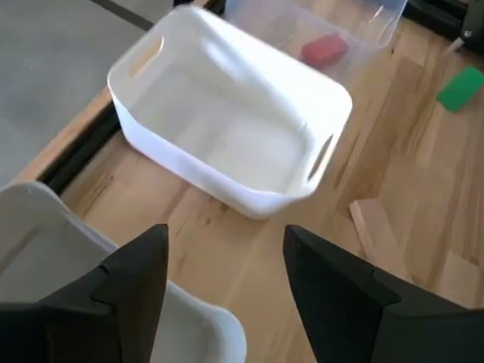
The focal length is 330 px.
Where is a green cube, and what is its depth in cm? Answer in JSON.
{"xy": [460, 90], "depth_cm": 42.8}
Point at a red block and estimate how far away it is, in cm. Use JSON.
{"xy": [324, 50], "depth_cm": 37.7}
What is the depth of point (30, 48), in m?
1.444
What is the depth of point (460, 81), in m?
0.430
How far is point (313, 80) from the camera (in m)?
0.311
